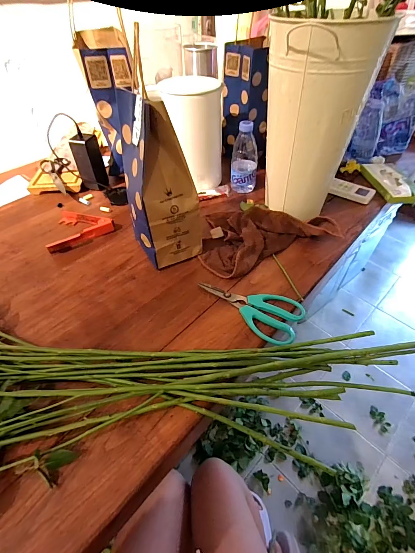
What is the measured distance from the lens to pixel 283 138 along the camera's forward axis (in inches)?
21.06

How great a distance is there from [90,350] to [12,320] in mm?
186

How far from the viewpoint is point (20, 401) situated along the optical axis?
0.336 m

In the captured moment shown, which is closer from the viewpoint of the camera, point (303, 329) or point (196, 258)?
point (196, 258)

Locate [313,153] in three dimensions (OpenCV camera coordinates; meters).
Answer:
(0.196, -0.226, 0.527)

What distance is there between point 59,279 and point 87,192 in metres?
0.304

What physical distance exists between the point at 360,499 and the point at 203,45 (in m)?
1.455

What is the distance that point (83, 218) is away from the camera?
0.658 m

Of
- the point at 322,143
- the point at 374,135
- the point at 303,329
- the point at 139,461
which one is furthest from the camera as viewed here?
the point at 303,329

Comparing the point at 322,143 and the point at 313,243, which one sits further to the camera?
the point at 313,243

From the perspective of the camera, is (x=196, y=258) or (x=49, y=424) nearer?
(x=49, y=424)

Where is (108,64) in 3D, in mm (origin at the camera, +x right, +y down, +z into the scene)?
(-210, -451, 607)

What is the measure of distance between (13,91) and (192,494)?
1.507 meters

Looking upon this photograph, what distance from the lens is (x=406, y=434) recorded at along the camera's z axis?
3.341ft

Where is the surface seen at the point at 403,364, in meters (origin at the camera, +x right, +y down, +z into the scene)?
(0.820, 0.370, 1.199)

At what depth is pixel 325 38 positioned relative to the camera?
394mm

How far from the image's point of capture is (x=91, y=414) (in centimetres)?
37.0

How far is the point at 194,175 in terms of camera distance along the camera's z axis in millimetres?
704

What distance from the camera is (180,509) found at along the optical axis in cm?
55.2

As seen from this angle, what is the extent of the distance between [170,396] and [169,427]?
0.036m

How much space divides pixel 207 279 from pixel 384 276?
142.1 cm

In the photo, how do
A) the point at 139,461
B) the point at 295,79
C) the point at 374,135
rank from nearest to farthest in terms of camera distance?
the point at 139,461
the point at 295,79
the point at 374,135

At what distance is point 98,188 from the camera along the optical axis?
759 millimetres
